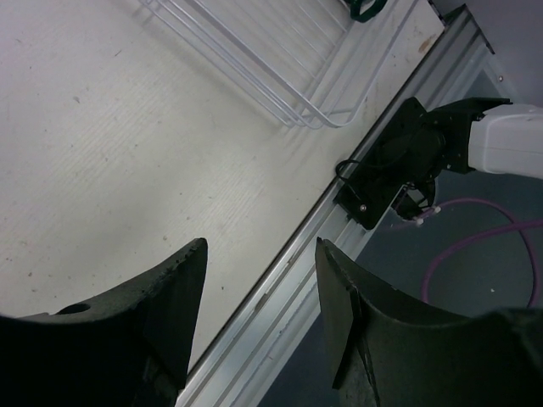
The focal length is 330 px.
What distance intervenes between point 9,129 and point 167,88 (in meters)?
0.15

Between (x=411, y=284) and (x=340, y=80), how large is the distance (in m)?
0.31

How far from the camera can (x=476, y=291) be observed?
55.4 cm

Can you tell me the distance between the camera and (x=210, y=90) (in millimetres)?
371

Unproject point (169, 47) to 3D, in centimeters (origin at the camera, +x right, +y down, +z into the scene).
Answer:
(-11.6, -17.1, 35.3)

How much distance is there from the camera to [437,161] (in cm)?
35.4

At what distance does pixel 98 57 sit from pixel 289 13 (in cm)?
23.1

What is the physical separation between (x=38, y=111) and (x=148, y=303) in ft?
1.04

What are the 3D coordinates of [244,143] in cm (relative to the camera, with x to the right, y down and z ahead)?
(-3.8, -7.3, 38.8)

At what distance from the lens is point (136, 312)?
7.4cm

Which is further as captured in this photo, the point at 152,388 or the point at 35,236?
the point at 35,236

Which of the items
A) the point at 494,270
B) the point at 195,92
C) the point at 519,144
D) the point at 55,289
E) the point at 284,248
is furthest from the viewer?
the point at 494,270

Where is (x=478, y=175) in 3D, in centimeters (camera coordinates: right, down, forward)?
(34.2, -5.2, 55.7)

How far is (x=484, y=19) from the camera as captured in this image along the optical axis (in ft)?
1.72

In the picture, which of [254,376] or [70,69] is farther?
[254,376]

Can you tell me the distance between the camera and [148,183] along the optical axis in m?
0.34

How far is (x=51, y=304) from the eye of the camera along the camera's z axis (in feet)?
1.02

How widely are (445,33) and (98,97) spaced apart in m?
0.52

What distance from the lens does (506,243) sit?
1.913 ft

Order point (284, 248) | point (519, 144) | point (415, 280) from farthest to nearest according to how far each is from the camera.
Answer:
point (415, 280)
point (284, 248)
point (519, 144)

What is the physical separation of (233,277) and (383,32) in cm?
39.9

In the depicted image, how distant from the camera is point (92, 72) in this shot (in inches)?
12.72

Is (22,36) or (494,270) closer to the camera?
(22,36)
